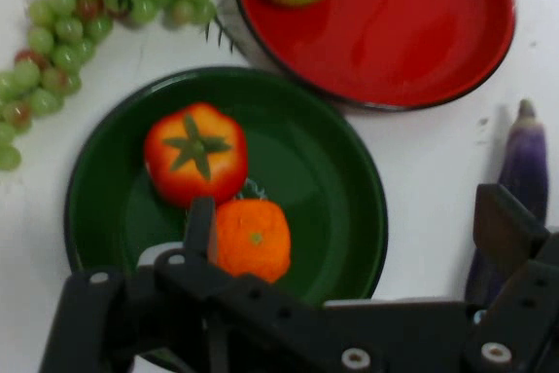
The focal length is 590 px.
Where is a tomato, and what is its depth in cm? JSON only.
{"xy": [194, 148], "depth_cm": 38.6}
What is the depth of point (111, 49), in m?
0.47
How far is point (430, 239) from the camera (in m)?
0.44
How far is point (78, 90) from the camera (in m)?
0.45
